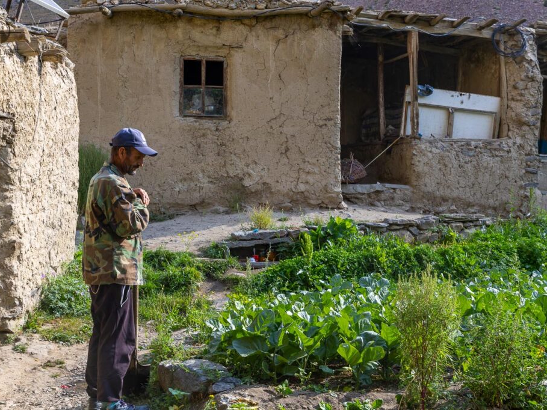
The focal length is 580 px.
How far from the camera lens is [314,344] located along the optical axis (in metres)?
3.67

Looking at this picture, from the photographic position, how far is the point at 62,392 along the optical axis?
14.0 feet

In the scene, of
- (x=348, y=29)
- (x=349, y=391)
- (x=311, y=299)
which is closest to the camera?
(x=349, y=391)

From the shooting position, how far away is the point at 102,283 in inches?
137

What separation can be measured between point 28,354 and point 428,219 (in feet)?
20.1

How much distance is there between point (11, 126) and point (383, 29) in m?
8.17

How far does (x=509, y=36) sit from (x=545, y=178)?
3205 millimetres

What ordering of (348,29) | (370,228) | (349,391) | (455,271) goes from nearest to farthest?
(349,391) → (455,271) → (370,228) → (348,29)

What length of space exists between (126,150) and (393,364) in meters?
2.17

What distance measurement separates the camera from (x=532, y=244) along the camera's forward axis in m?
7.75

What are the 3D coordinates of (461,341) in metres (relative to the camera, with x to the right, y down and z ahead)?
(1.11, 0.81, 3.46)

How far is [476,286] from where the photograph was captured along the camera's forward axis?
515cm

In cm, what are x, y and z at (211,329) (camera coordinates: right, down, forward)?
(-46, 92, 432)

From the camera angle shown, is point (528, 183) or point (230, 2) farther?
point (528, 183)

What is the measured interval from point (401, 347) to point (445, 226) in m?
6.19

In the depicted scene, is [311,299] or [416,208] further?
[416,208]

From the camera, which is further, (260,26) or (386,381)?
(260,26)

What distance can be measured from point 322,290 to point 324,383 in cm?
180

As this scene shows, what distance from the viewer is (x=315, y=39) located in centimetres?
988

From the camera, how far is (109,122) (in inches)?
379

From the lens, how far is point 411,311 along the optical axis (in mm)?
3207

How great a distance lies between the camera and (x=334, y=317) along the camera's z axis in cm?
391

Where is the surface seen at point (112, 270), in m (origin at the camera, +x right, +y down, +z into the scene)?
(-0.96, 0.39, 3.49)
